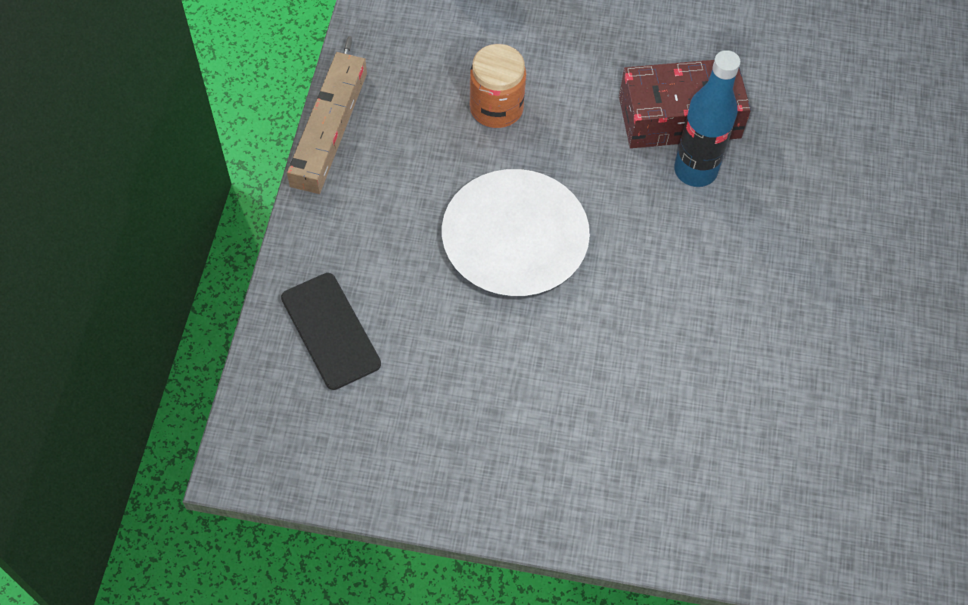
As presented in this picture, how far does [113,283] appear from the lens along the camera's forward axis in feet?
7.174

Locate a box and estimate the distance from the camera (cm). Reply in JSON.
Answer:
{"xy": [668, 101], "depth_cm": 174.4}

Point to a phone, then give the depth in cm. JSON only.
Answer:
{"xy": [330, 331], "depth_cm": 163.9}

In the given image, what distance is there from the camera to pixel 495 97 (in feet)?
5.681

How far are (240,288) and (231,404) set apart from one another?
3.625 ft

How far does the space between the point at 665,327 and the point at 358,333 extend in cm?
38.7

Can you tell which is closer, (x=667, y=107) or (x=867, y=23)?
(x=667, y=107)

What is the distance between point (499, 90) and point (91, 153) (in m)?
0.675

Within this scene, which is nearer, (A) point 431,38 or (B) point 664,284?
(B) point 664,284

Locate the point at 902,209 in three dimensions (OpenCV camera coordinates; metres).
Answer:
(0.558, -0.123, 1.750)

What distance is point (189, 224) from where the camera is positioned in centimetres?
254.7

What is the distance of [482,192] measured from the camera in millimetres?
1736

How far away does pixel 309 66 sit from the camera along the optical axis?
115.97 inches

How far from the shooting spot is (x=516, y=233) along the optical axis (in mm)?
1717

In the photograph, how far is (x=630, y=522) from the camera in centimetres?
153.9

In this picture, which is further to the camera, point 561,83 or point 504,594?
point 504,594

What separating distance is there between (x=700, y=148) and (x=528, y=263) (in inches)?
10.42

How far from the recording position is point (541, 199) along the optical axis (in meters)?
1.737

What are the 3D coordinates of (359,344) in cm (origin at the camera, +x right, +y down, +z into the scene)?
(-15.5, 5.2, 163.2)
